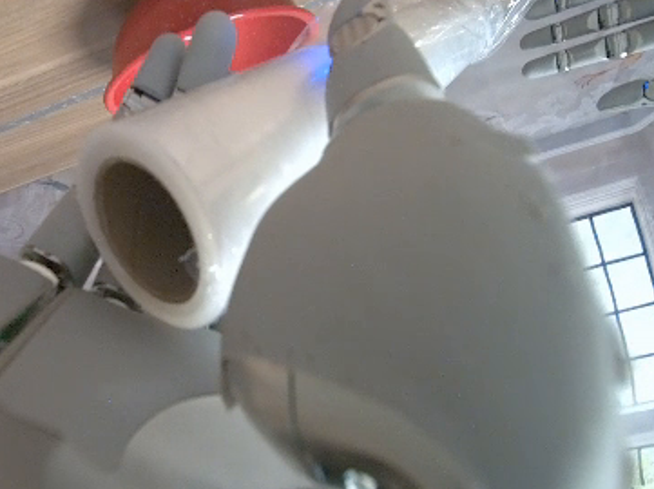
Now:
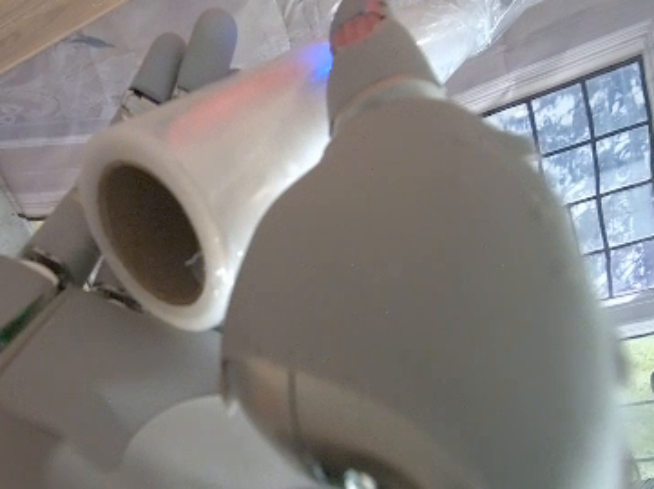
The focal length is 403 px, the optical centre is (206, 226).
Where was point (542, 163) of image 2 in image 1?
hidden
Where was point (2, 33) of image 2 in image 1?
out of view
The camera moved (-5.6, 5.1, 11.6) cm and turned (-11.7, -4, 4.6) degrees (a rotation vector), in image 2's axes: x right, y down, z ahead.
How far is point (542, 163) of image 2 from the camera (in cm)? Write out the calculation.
Match in image 1: hidden, so can't triangulate
Depth by eye ~ 48.8 cm
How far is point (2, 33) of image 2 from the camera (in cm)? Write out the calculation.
Match in image 1: out of view, so can't triangulate
Depth by eye ~ 46.3 cm
